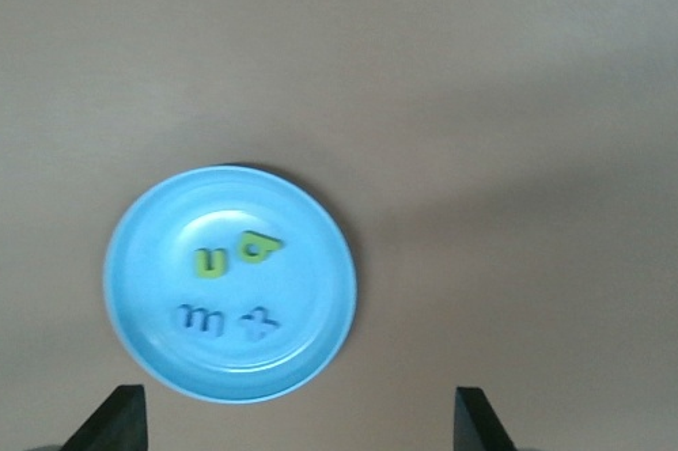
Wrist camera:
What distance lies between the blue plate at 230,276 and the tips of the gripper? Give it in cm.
roughly 28.7cm

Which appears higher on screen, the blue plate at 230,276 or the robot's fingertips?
the blue plate at 230,276

